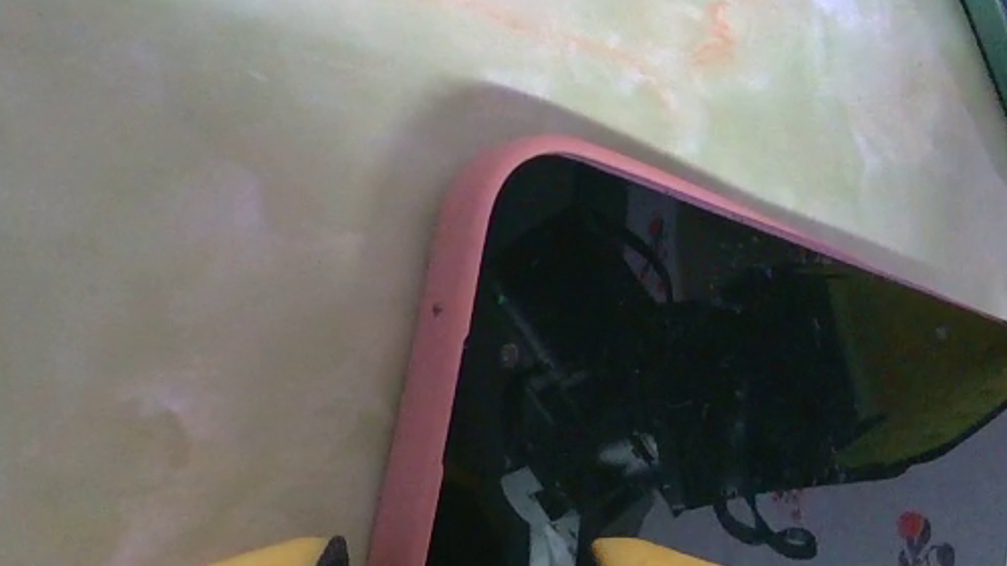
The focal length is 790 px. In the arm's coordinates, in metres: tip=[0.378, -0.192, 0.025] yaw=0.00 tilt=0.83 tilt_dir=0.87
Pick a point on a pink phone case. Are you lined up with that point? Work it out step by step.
Pink phone case: at (411, 480)
Going straight down, the gripper lands at: (460, 525)
Offset right in the picture: about -0.005 m
Offset up in the picture: about 0.006 m
Picture right, in the arm's axes = (cos(yaw), sin(yaw)) = (cos(0.00), sin(0.00)) = (1.000, 0.000)
Picture up, in the arm's axes = (-sin(yaw), cos(yaw)) = (0.000, 1.000)
Move = offset right * picture right + offset up * picture up = -0.005 * (1.000, 0.000) + 0.006 * (0.000, 1.000) = (-0.005, 0.006) m
Goal = tip + move = (0.378, -0.192) + (-0.005, 0.006) = (0.373, -0.186) m
Distance to move = sqrt((-0.005)^2 + 0.006^2) = 0.008 m
Lined up (within 0.02 m)? 0.008 < 0.02, so yes
